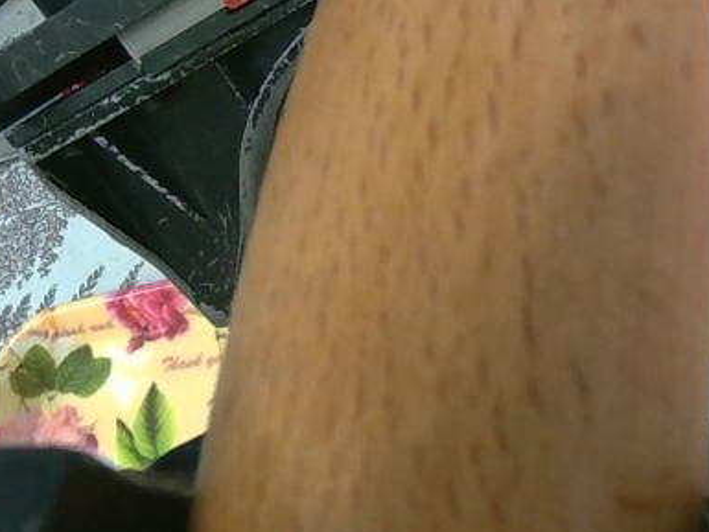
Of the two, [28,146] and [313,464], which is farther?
[28,146]

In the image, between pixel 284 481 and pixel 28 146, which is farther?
pixel 28 146

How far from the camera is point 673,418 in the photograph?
4.9 centimetres

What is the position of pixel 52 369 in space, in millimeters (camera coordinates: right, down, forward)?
(-103, 35, 296)

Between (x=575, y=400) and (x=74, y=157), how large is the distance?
0.679ft

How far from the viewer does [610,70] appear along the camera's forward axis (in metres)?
0.049

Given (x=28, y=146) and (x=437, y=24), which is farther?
(x=28, y=146)

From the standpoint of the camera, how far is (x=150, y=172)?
231mm

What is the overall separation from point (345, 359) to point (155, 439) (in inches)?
9.16

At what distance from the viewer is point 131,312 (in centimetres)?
28.2

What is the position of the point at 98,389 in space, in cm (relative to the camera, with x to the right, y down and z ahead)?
(-8.4, 4.1, 28.6)

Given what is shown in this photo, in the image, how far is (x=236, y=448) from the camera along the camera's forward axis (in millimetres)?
52

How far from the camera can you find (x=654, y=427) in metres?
0.048

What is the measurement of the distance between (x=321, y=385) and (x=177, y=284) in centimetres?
21.5

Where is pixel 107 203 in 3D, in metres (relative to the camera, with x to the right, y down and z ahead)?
(-0.069, -0.018, 0.238)

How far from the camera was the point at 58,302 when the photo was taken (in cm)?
31.5

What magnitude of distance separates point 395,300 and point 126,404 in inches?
9.69

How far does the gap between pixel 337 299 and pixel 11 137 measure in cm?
19.2

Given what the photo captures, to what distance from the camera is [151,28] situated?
0.607ft

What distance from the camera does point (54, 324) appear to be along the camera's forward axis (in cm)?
29.4
